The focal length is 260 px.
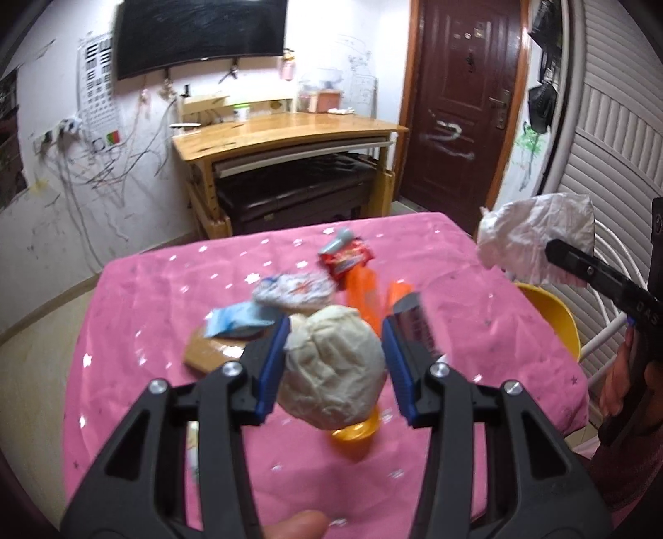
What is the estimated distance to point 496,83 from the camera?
107.5 cm

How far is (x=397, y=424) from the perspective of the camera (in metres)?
0.170

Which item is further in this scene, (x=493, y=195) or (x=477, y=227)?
(x=477, y=227)

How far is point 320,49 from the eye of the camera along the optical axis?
1.273 m

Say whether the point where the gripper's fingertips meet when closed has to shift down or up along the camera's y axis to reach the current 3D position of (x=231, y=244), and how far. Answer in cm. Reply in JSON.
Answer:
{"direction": "up", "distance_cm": 5.9}

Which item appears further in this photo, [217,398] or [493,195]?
[493,195]

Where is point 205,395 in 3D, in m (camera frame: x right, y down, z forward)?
(-0.038, 0.039, 0.060)

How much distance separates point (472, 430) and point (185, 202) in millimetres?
1662

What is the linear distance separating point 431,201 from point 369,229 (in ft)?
5.763

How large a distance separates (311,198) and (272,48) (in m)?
0.978

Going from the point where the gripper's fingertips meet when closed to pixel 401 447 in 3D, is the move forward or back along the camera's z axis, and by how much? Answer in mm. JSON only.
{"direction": "forward", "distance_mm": 23}

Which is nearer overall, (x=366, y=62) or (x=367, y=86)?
(x=366, y=62)

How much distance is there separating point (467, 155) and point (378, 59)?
42.43 inches

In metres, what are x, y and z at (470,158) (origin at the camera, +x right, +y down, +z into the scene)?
(0.937, -0.716, 1.491)

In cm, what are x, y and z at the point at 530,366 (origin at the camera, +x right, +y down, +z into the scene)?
(21.4, 11.5, 20.3)

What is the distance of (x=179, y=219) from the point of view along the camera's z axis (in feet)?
4.504

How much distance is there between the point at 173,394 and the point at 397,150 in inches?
84.66

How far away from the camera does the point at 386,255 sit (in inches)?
13.28

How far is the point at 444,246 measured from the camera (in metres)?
0.360

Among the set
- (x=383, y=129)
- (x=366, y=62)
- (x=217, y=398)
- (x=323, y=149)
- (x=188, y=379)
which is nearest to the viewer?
(x=217, y=398)

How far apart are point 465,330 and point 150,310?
354 mm

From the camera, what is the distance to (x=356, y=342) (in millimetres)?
102

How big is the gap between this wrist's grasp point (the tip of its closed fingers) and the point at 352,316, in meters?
0.023

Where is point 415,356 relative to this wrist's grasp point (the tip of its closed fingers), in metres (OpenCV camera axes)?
(0.029, -0.001, -0.045)

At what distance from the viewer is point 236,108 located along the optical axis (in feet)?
3.713

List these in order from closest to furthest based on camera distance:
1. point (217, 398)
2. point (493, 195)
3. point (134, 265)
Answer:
1. point (217, 398)
2. point (134, 265)
3. point (493, 195)

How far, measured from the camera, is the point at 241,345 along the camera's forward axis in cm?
20.0
